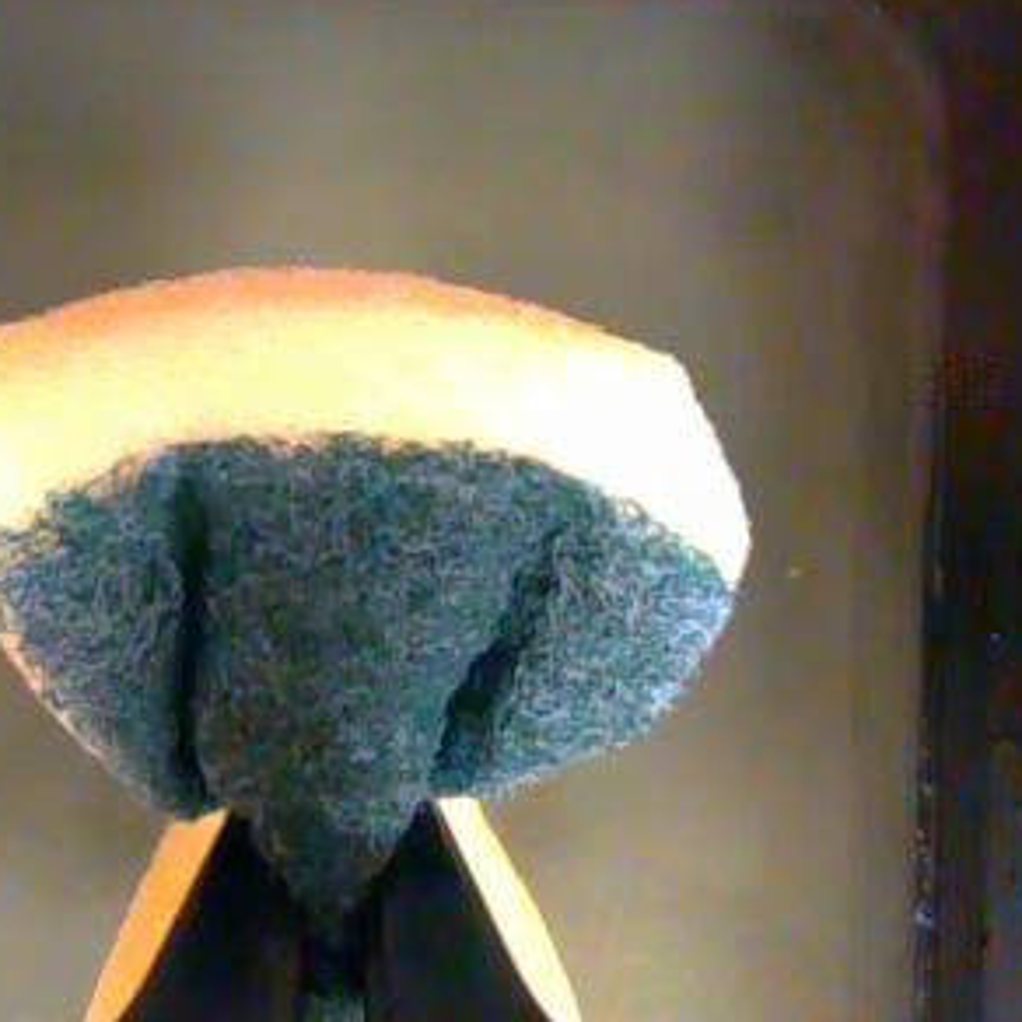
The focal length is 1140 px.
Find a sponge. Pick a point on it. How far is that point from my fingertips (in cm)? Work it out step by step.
Where the fingertips would meet: pixel (336, 828), depth ≈ 9.5 cm
Sponge: pixel (337, 509), depth ≈ 6.6 cm
Forward = object depth - fingertip depth = 6.6 - 9.5 = -2.9 cm
Right of the fingertips ≈ 0.0 cm
Down from the fingertips ≈ -2.9 cm
Distance = √(forward² + right² + down²) = √((-2.9)² + 0.0² + (-2.9)²) = 4.1 cm
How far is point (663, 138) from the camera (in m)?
0.15
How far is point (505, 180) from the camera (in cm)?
14.8
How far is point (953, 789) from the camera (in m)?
0.14
